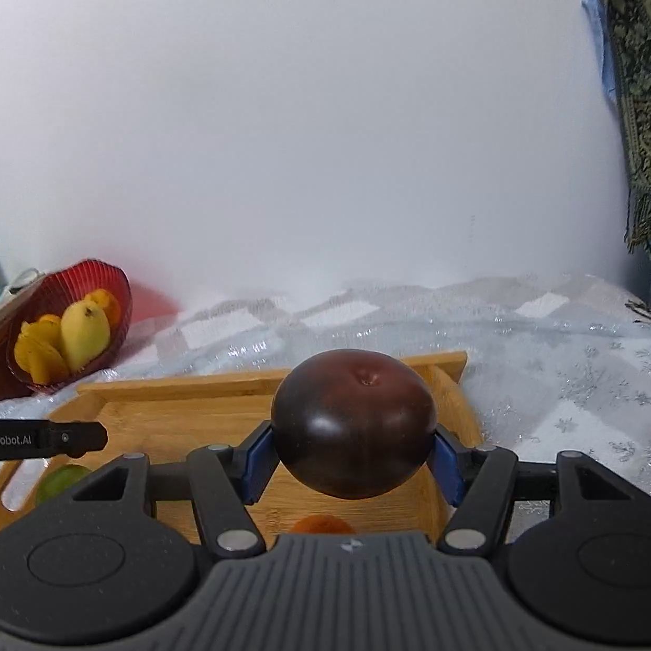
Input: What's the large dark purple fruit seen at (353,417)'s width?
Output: Something like 5.4 centimetres.
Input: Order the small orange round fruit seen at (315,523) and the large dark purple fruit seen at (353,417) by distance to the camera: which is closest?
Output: I'd say the large dark purple fruit.
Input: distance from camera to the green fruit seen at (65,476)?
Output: It's 18.2 centimetres away.
